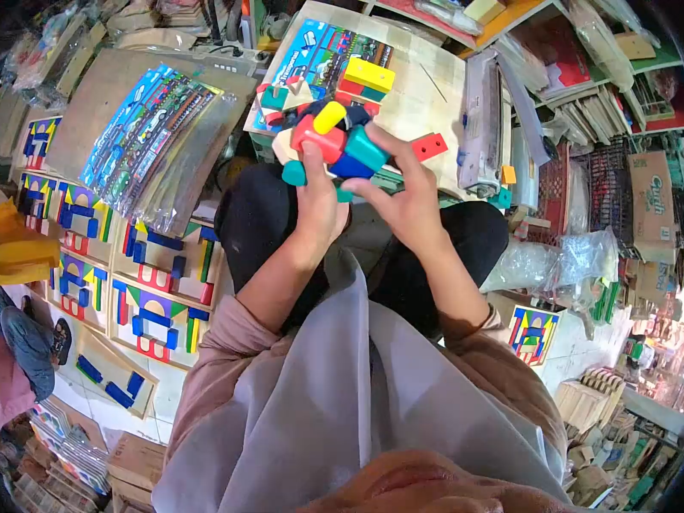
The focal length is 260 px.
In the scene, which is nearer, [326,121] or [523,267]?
[326,121]

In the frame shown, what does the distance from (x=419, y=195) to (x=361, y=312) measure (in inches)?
5.68

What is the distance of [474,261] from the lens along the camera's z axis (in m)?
0.425

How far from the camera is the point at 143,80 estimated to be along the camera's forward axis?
37.5 centimetres

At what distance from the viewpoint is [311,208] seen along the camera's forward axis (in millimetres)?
279

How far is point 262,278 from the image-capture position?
0.314 m

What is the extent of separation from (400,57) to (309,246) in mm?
496

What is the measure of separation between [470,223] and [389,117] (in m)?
0.259

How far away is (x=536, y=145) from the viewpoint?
0.333m

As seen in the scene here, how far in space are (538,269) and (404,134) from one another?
1.799ft

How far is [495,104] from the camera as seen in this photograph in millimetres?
439

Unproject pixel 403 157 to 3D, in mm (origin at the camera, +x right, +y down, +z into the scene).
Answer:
(57, -92, 227)

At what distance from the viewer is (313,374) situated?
0.232 meters

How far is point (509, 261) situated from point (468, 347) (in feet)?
1.661

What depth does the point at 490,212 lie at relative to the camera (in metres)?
0.401

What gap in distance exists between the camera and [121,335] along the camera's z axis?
63.3cm

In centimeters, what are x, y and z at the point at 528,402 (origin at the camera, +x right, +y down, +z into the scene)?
(19.0, 14.6, 18.4)

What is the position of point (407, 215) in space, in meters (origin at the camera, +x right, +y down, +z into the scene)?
(0.067, -0.042, 0.264)

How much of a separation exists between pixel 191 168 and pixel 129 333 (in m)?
0.617
